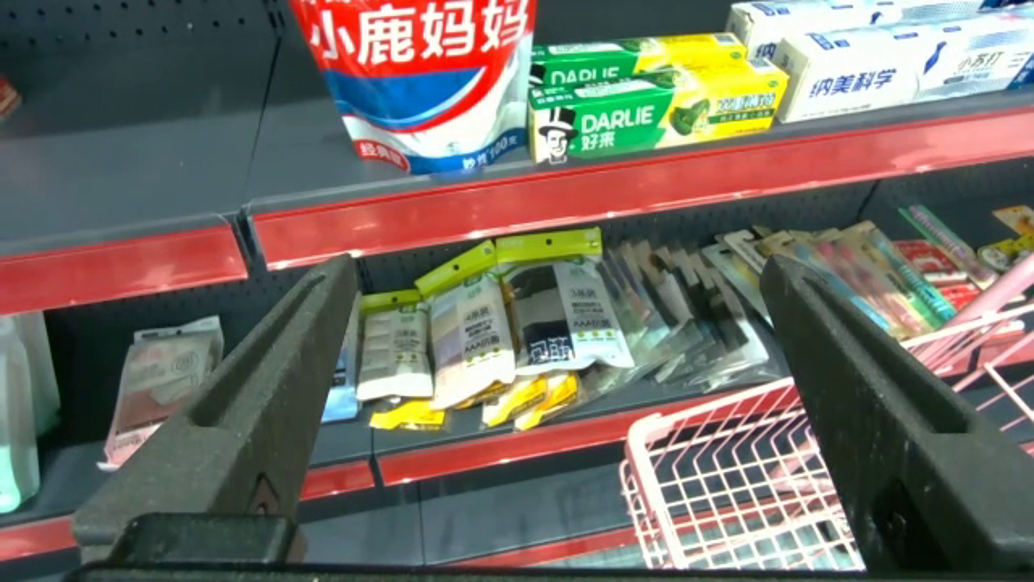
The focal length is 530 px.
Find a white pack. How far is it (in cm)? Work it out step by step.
Location: (393, 366)
Edge pixels: (363, 346), (425, 343)
Size in the image = √((425 - 363)² + (346 - 343)²) = 62 px
Actual size ≈ 8.2 cm
Distance = focal length × actual size / size in the image = 530 × 8.2 / 62 = 70.1 cm
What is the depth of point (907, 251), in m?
0.828
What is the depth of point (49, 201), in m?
0.370
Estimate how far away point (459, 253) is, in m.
0.769
